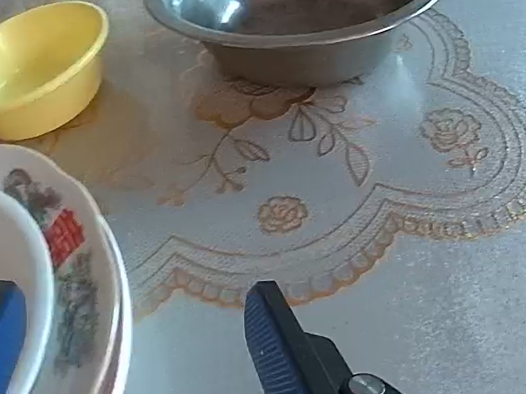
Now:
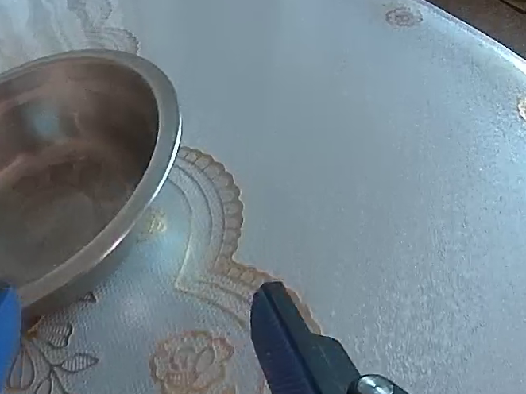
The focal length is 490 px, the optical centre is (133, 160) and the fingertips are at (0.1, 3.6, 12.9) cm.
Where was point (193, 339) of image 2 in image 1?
[450, 114]
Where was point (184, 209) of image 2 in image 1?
[423, 37]
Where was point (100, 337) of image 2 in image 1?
[373, 107]
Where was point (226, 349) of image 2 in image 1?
[476, 123]
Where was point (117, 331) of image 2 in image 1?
[386, 104]
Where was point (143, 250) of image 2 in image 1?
[396, 58]
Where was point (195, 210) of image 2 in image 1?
[433, 39]
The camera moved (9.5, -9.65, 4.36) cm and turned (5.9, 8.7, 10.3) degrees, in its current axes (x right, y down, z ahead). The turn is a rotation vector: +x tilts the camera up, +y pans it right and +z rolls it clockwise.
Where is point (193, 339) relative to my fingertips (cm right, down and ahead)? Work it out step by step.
Same point in image 1: (450, 114)
Lens distortion: too large to triangulate
Depth ≈ 18.5 cm
Right of the camera ≈ 2.4 cm
Down from the camera ≈ 7.2 cm
From the fingertips = (right, down, depth) - fingertips = (2.4, 7.2, 18.5) - (0.1, 3.6, 12.9) = (2.3, 3.6, 5.6) cm
Would the fingertips close on that exact spot? no
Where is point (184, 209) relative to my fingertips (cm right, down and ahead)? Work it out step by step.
Same point in image 1: (423, 37)
Lens distortion: too large to triangulate
Depth ≈ 23.6 cm
Right of the camera = (x - centre x) × depth / focal length = (184 - 133) × 23.6 / 490 = 2.5 cm
Down from the camera = (y - centre y) × depth / focal length = (209 - 160) × 23.6 / 490 = 2.4 cm
From the fingertips = (right, down, depth) - fingertips = (2.5, 2.4, 23.6) - (0.1, 3.6, 12.9) = (2.4, -1.2, 10.7) cm
Would the fingertips close on that exact spot? no
